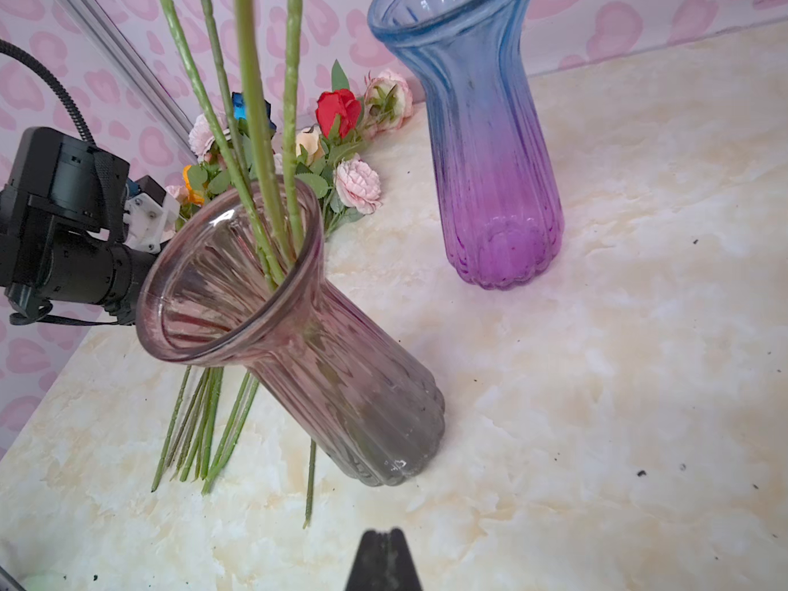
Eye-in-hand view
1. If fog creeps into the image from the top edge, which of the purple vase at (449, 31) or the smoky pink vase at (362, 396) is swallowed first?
The purple vase
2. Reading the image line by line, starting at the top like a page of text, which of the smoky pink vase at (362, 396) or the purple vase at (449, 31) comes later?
The smoky pink vase
